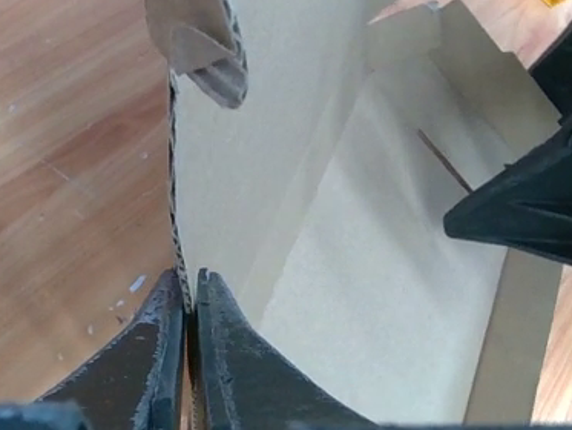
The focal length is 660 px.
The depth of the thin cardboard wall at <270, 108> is 197mm.
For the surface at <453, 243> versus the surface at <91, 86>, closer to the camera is the surface at <91, 86>.
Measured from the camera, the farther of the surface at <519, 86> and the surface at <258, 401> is the surface at <519, 86>.
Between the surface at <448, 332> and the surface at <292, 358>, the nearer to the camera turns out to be the surface at <292, 358>.
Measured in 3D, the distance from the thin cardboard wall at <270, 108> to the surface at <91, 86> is 104mm.
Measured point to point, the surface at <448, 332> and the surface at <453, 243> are 46mm apart.
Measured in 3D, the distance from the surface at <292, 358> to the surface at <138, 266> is 74mm.
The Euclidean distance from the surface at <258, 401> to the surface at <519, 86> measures 321mm.
